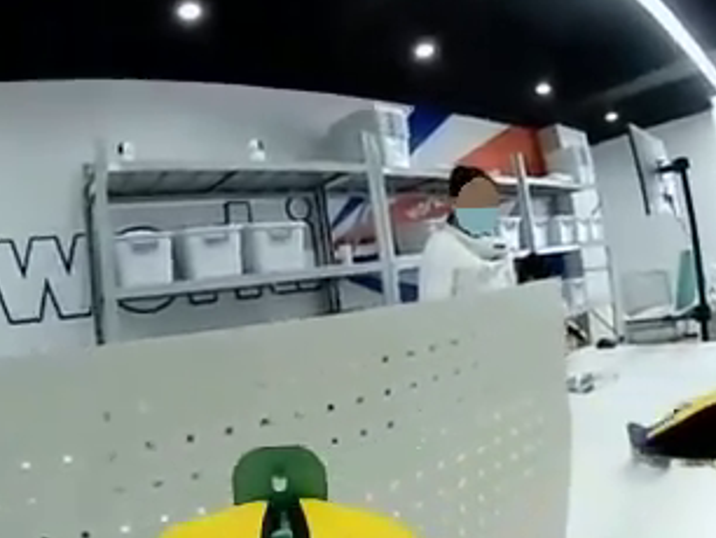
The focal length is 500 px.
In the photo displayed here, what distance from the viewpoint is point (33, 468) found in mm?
221

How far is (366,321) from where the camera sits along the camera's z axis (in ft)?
1.194

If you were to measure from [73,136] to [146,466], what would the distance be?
2688mm

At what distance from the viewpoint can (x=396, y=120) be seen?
309.4 cm

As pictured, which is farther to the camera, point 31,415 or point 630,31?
point 630,31

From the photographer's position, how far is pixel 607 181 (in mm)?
5547

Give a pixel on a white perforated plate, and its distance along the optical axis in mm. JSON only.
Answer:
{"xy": [99, 483], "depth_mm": 242}

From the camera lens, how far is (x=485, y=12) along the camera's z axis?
3.170 m

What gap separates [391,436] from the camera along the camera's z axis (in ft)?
1.209

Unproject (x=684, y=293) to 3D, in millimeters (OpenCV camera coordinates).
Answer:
(1392, 98, 1757)

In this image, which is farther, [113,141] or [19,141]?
[113,141]

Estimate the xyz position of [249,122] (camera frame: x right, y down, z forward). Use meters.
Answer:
(-0.682, -0.948, 3.044)

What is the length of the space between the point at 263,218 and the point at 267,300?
0.511 m

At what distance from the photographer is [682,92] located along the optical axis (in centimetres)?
454.5

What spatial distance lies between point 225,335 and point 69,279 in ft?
7.988

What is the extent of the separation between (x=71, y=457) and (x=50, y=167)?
260.3 cm

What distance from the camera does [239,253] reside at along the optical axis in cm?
229.7

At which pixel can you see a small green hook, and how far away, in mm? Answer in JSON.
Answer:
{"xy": [279, 483], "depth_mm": 119}

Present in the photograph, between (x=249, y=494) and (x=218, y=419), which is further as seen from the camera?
(x=218, y=419)
